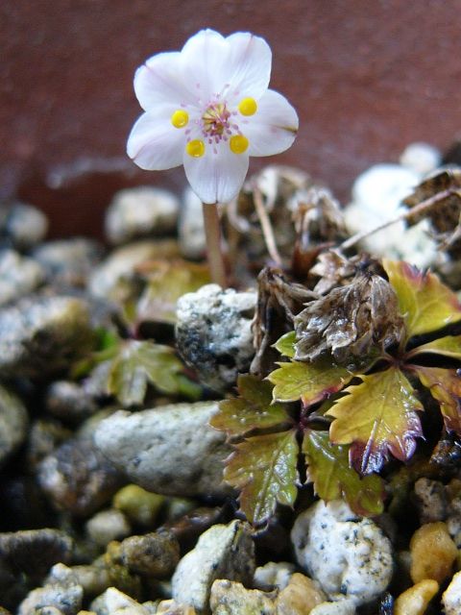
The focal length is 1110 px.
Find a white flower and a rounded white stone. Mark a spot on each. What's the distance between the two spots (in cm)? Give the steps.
White flower: pixel (209, 112), depth ≈ 11.6 cm
Rounded white stone: pixel (343, 552), depth ≈ 11.1 cm
Offset in the image plane ≈ 4.7 cm
Depth offset = 11.6 - 11.1 = 0.5 cm
Straight-line distance = √(offset in the image plane² + depth offset²) = √(4.7² + 0.5²) = 4.7 cm
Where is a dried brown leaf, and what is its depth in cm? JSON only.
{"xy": [275, 315], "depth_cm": 12.1}
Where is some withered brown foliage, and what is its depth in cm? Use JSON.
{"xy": [350, 318], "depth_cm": 11.3}
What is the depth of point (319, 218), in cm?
14.2
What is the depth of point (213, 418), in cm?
11.8
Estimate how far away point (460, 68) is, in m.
0.16
